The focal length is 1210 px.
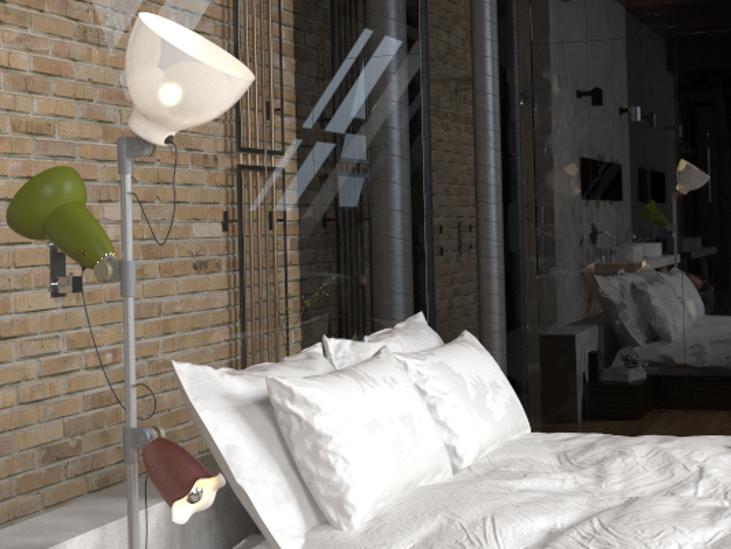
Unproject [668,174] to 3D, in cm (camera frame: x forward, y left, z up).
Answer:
(563, -143, 47)

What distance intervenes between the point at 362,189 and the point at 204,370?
63.8 inches

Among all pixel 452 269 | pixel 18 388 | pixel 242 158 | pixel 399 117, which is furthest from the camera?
pixel 452 269

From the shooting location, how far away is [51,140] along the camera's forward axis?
2.91 metres

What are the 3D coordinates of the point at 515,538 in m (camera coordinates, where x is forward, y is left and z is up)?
(2.89, -0.36, -0.62)

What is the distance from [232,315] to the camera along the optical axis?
145 inches

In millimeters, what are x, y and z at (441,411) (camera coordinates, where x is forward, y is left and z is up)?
(3720, -233, -415)

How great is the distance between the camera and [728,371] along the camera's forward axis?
5.56m

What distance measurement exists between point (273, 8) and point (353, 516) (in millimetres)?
1749

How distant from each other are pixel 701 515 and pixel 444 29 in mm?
3610

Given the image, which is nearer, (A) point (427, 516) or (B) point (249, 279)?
(A) point (427, 516)

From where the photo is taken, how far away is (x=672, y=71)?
5.59 m

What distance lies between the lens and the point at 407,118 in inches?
196

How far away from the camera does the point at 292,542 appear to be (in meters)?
2.92

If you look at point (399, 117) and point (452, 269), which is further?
point (452, 269)

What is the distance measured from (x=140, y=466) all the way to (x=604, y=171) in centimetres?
320

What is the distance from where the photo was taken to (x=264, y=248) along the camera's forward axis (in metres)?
3.87

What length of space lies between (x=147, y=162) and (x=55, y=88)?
1.33 feet

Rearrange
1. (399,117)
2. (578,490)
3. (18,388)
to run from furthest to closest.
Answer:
(399,117), (578,490), (18,388)

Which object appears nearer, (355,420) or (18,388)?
(18,388)

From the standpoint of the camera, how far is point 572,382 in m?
5.86

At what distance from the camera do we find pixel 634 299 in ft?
18.8

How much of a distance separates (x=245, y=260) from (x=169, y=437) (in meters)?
0.64
